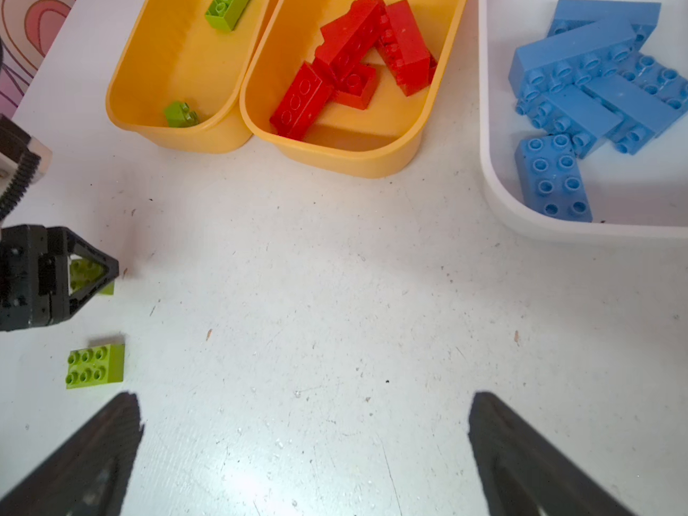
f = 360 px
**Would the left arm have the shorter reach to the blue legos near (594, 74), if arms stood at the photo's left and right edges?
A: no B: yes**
A

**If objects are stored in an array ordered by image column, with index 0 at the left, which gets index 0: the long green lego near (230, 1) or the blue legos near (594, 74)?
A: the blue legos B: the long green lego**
B

